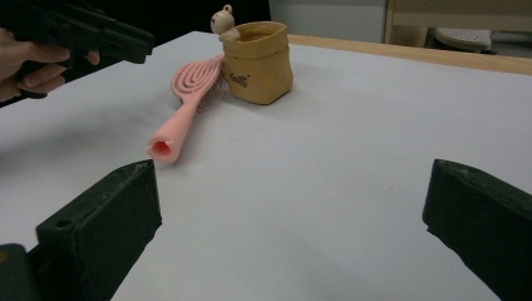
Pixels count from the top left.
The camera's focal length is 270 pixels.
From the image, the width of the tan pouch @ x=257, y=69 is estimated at 7.4 cm.
